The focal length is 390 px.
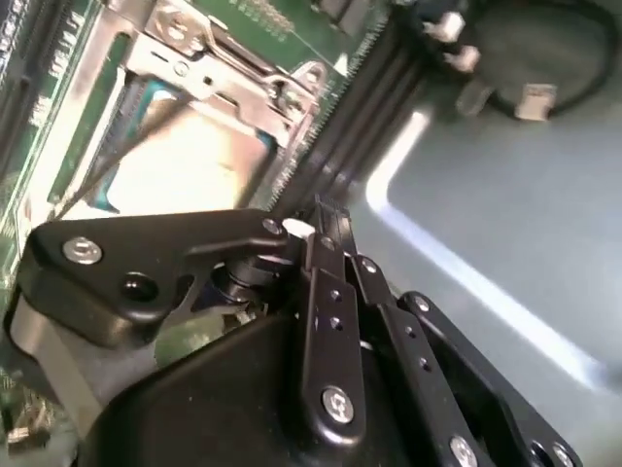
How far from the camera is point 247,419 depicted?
60 millimetres

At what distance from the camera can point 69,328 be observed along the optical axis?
0.06m

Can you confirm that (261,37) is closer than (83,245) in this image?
No

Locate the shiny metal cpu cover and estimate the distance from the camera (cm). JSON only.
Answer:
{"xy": [210, 73], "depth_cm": 11.0}

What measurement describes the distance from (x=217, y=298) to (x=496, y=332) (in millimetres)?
106

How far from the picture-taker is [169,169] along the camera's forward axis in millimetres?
119

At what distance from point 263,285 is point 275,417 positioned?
0.05m

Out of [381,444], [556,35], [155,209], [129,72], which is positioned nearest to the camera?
[381,444]

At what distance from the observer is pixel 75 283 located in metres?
0.06

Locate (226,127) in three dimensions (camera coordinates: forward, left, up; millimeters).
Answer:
(122, 27, 33)

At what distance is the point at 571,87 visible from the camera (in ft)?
0.46

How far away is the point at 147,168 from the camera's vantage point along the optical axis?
0.12m

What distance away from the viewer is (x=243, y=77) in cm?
11.7

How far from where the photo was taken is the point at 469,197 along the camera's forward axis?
0.16 meters

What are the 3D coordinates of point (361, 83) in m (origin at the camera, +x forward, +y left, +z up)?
(0.151, -0.020, 0.059)

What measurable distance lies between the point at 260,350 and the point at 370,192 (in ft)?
0.42

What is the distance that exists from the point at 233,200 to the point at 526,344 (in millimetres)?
118
